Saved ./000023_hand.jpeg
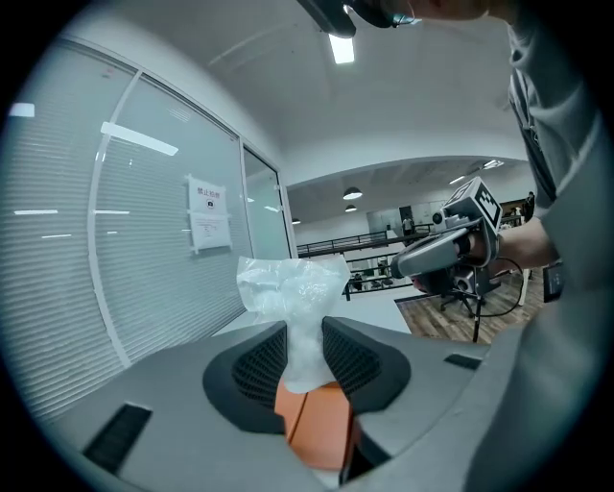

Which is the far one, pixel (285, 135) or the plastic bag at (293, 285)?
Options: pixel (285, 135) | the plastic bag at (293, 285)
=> pixel (285, 135)
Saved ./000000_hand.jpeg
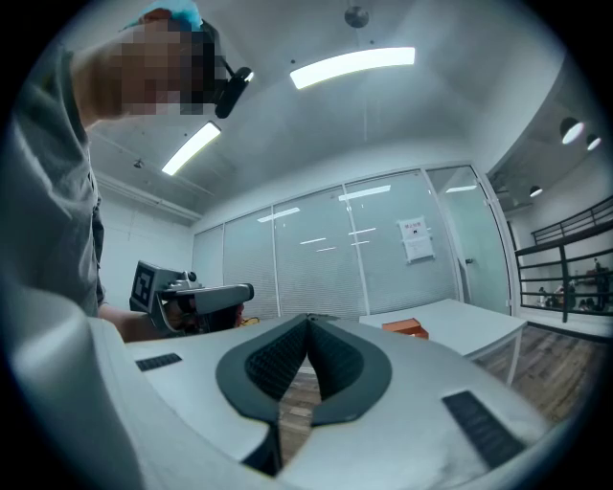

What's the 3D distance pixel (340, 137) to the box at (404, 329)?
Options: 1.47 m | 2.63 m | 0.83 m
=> 2.63 m
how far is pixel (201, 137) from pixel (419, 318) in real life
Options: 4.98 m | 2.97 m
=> 2.97 m
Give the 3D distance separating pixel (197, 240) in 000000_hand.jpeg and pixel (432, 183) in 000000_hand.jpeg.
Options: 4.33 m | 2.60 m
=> 4.33 m
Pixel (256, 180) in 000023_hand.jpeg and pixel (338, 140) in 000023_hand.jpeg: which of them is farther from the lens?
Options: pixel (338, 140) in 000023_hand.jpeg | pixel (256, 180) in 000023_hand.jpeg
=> pixel (338, 140) in 000023_hand.jpeg
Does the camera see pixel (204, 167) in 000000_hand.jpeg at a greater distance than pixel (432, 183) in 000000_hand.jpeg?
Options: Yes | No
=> Yes
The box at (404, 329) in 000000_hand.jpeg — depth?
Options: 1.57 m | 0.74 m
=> 0.74 m
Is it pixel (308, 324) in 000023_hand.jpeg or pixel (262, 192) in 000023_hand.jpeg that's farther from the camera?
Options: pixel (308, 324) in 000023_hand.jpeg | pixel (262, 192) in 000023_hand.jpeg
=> pixel (262, 192) in 000023_hand.jpeg
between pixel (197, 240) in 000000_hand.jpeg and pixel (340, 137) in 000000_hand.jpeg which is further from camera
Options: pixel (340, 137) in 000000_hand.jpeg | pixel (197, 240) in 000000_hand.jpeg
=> pixel (197, 240) in 000000_hand.jpeg
